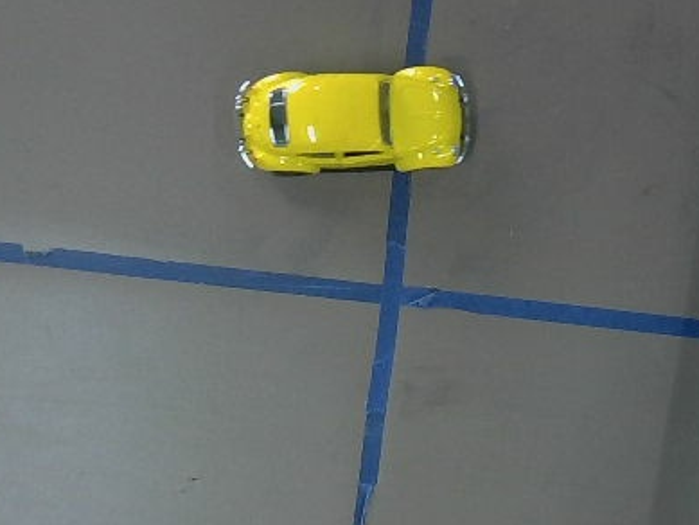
the car at (405, 121) est. width: 0.043 metres
physical length of the car at (405, 121): 0.113 metres
the car at (405, 121) distance from lens: 0.387 metres
